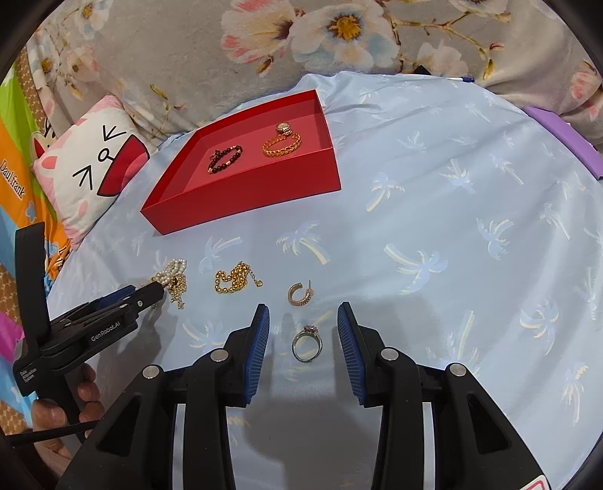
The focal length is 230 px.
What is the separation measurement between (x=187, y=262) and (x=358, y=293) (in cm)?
17.5

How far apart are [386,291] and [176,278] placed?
193 mm

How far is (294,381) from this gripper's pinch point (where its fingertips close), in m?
0.04

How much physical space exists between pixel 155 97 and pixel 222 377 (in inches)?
27.24

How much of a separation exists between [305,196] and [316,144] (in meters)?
0.11

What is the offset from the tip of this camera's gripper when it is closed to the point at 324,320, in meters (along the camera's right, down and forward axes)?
(0.013, 0.008, 0.024)

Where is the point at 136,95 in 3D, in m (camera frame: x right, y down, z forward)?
(-0.463, -0.442, 0.410)

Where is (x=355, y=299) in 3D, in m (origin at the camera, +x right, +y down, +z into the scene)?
(0.036, 0.031, 0.156)

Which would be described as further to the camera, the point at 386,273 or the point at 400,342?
the point at 386,273

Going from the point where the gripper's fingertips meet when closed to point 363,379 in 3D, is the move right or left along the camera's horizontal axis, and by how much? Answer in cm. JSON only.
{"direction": "right", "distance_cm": 2.0}

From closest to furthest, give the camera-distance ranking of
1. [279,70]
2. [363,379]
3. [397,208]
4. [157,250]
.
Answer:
[363,379] < [397,208] < [157,250] < [279,70]

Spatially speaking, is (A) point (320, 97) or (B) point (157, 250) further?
(A) point (320, 97)

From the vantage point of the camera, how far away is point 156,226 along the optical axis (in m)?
0.26

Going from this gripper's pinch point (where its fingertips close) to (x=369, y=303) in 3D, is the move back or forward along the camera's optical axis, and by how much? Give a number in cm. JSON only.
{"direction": "forward", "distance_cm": 2.2}

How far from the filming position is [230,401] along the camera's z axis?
0.07m

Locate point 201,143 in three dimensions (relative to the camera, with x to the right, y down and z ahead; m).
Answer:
(-0.198, -0.215, 0.390)

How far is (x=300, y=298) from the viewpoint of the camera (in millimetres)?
168

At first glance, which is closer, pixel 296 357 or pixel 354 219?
pixel 296 357

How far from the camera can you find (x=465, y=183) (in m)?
0.19

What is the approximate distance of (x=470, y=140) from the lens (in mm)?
229

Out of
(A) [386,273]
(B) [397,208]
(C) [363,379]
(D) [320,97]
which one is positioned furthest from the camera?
(D) [320,97]

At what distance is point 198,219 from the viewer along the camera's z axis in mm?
253

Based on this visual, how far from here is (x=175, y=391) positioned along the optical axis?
6.3 centimetres

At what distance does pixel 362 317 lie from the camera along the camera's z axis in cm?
14.6

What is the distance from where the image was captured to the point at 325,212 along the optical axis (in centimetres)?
21.4

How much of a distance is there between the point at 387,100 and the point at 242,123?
26.3 cm

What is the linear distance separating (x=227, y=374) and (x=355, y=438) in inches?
3.52
